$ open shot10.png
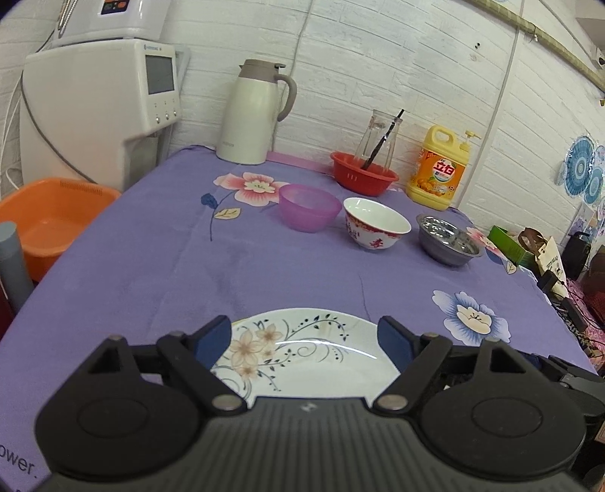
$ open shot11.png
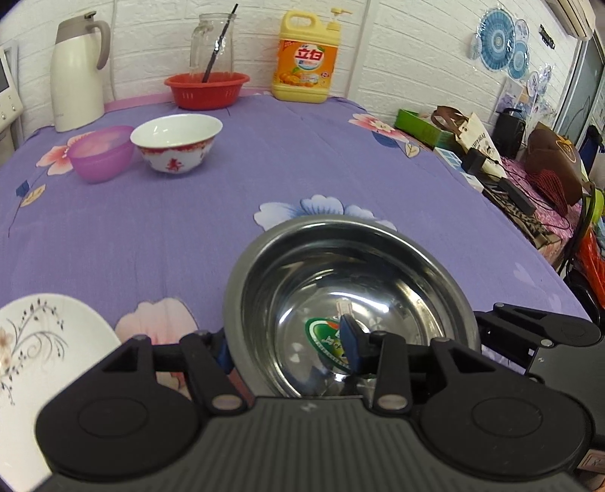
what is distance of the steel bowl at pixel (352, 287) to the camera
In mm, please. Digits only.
182
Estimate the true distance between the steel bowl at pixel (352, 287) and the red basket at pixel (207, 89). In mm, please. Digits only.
482
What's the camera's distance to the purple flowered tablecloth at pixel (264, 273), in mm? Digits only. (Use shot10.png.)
317
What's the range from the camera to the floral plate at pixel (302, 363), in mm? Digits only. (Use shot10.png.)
209
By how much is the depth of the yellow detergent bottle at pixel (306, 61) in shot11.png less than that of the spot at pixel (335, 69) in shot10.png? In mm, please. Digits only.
103
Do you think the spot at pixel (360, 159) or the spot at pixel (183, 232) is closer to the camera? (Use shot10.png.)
spot at pixel (183, 232)
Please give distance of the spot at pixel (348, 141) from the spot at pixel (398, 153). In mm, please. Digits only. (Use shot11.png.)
92
